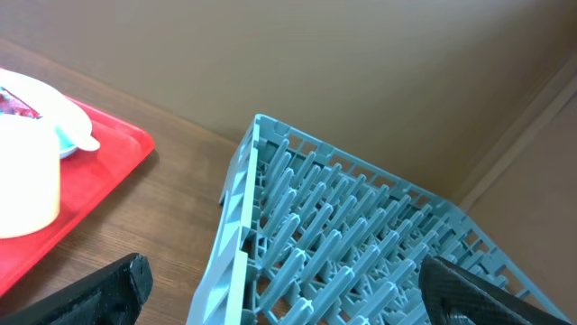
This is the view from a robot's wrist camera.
(1) which direction should the gripper slide sideways so it gets farther from the white cup at x=22, y=195?
Solution: right
(2) Looking at the picture, are the fingertips to the right or to the left of the red tray at x=99, y=171?
Solution: right
(3) Does moving the white cup at x=22, y=195 to where the red tray at x=99, y=171 is mean moving it farther from the camera or closer to the camera?
Solution: farther
